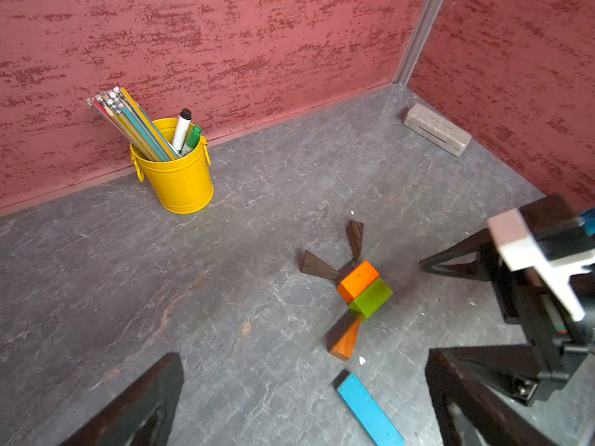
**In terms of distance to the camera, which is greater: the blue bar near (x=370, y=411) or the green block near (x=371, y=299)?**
the green block

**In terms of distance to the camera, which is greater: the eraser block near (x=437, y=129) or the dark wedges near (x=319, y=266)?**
the eraser block

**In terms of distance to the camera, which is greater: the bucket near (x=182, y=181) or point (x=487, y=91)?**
point (x=487, y=91)

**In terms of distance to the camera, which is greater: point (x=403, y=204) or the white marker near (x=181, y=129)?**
point (x=403, y=204)

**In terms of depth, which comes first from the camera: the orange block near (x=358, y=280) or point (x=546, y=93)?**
the orange block near (x=358, y=280)

